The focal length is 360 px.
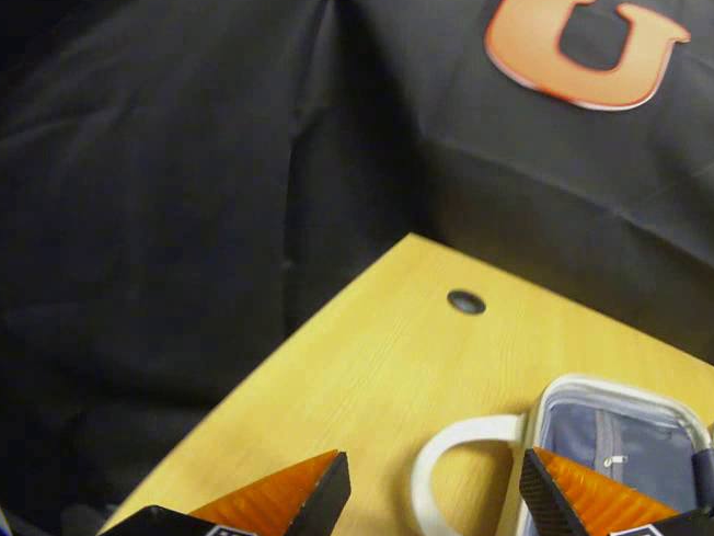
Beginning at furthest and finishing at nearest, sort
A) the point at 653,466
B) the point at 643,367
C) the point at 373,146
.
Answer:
the point at 373,146
the point at 643,367
the point at 653,466

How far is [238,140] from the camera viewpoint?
0.45 metres

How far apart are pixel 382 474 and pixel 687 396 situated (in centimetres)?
46.9

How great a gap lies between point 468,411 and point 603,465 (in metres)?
0.13

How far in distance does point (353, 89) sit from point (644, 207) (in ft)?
1.58

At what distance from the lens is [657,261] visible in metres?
0.38

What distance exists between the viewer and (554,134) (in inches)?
15.67

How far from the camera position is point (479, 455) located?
0.22 meters

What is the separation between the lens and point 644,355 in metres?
0.37

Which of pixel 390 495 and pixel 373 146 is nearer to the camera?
pixel 390 495

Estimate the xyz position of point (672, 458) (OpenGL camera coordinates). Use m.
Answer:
(0.258, -0.181, -0.156)

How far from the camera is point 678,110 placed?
0.28 m

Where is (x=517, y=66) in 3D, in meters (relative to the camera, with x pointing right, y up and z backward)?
(0.199, 0.341, -0.382)

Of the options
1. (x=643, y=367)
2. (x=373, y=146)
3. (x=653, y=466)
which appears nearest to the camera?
(x=653, y=466)

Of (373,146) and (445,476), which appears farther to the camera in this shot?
(373,146)

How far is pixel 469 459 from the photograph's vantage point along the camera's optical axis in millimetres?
216

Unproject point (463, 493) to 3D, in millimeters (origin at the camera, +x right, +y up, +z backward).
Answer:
(66, -182, -189)

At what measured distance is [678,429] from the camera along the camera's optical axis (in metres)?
0.18

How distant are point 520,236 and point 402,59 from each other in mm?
366

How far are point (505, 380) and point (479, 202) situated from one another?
311 millimetres

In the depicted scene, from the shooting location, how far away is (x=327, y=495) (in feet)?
0.34

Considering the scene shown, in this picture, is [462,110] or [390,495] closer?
[390,495]

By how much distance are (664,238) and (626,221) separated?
0.228 ft
